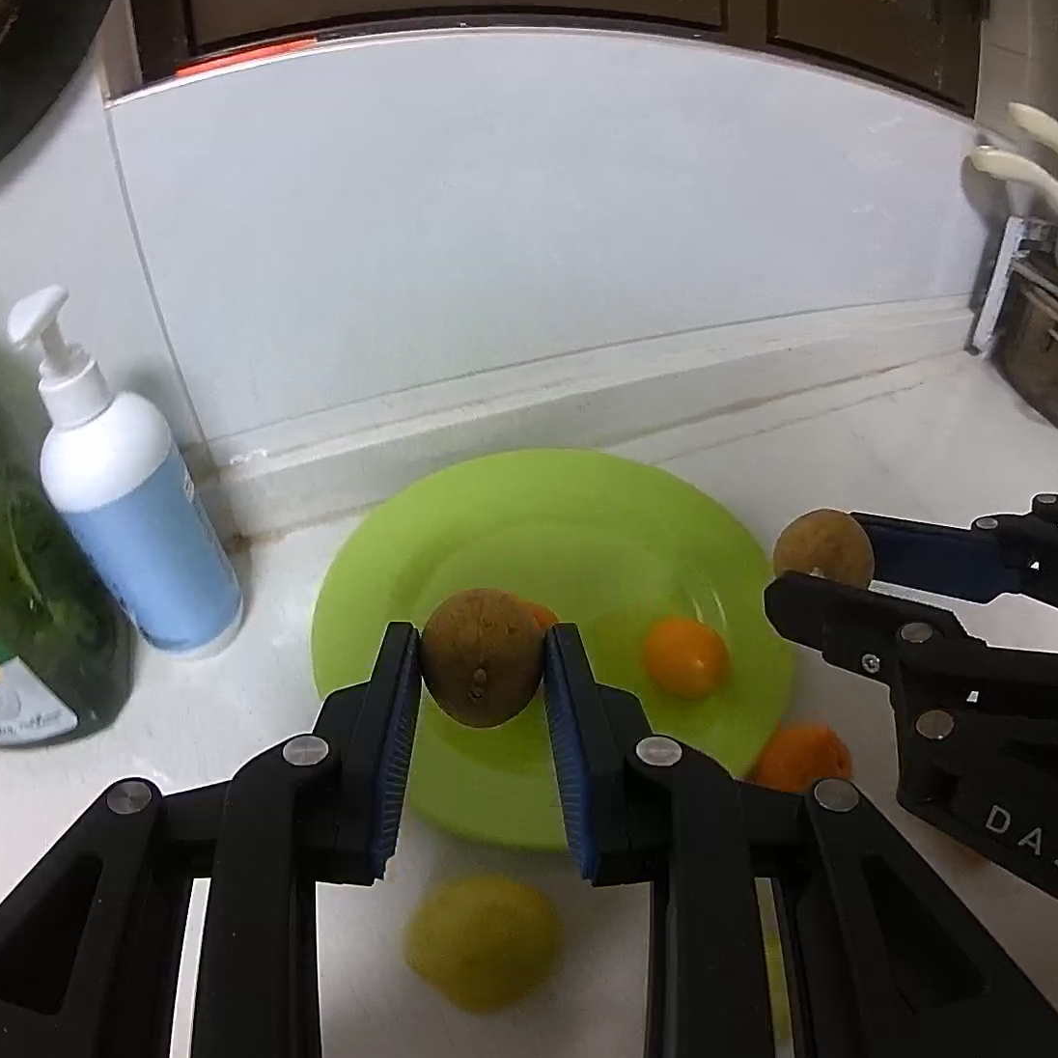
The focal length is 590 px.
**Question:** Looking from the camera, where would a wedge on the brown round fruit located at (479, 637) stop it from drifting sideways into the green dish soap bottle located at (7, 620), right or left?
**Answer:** Left.

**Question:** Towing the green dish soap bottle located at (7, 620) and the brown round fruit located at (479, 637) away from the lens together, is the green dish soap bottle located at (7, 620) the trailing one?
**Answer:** No.

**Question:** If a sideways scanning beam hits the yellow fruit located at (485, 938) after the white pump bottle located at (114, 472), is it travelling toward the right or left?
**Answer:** Right.

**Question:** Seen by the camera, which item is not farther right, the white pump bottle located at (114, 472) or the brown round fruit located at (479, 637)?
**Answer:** The white pump bottle.

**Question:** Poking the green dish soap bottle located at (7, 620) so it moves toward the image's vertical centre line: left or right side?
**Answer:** Left.

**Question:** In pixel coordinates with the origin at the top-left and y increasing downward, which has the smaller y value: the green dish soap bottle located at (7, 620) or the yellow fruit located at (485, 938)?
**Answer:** The green dish soap bottle.

